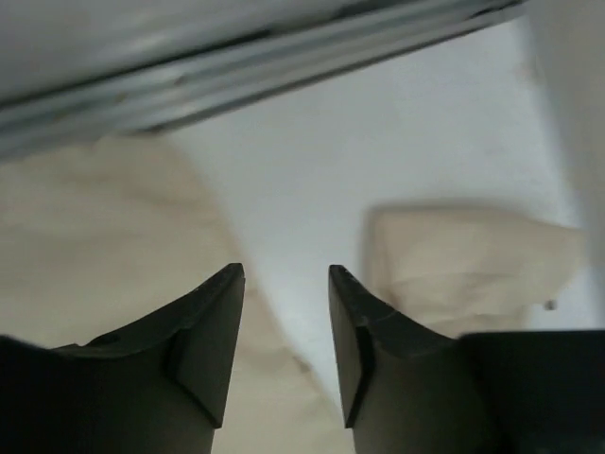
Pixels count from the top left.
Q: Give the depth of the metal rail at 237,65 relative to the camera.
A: 28.6 centimeters
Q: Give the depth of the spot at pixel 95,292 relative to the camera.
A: 25.1 centimeters
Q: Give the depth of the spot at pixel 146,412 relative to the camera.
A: 6.1 centimeters
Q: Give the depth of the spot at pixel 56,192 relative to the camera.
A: 24.2 centimeters
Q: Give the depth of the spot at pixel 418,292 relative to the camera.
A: 34.0 centimeters
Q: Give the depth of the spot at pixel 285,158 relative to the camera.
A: 29.7 centimeters
